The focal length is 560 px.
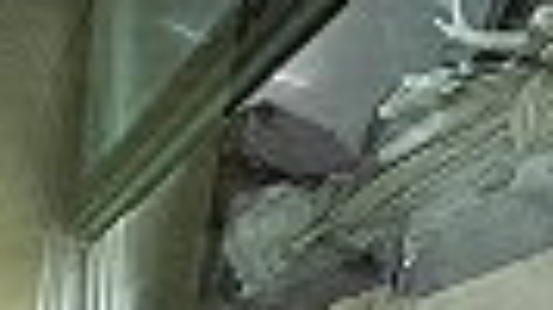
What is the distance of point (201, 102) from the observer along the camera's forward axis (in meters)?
0.945

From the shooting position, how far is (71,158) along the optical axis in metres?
1.380

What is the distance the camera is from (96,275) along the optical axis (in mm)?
1314

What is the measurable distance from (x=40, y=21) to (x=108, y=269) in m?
0.682

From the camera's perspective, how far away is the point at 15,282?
49.78 inches

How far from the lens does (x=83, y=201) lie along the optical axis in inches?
49.25

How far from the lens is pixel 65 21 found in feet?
5.015

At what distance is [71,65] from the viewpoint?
1.489 meters

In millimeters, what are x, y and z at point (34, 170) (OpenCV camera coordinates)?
(-578, 38, 1369)

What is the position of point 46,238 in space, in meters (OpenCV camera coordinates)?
(-0.538, 0.198, 1.337)

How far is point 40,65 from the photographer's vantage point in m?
1.465

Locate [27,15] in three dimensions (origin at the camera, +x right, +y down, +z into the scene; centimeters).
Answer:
(-63.9, -36.1, 148.5)

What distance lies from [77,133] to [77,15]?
0.370 m

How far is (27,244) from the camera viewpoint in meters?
1.311
